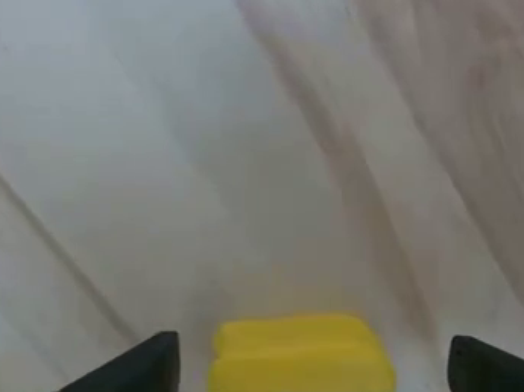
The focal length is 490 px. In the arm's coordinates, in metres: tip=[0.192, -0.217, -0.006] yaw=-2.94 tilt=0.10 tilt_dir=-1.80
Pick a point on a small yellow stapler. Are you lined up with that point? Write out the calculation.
Small yellow stapler: at (299, 366)
Going straight down, the gripper lands at: (316, 354)
Offset right in the picture ~ -0.004 m
Offset up in the picture ~ 0.003 m
Picture right, in the arm's axes = (cos(yaw), sin(yaw)) = (cos(-2.94), sin(-2.94)) = (-0.980, -0.200)
Picture up, in the arm's axes = (-sin(yaw), cos(yaw)) = (0.200, -0.980)
Move = offset right * picture right + offset up * picture up = -0.004 * (-0.980, -0.200) + 0.003 * (0.200, -0.980) = (0.005, -0.002) m
Goal = tip + move = (0.192, -0.217) + (0.005, -0.002) = (0.197, -0.219) m
Length of the move = sqrt(0.005**2 + (-0.002)**2) = 0.005 m
Lined up (within 0.02 m)? 0.005 < 0.02, so yes
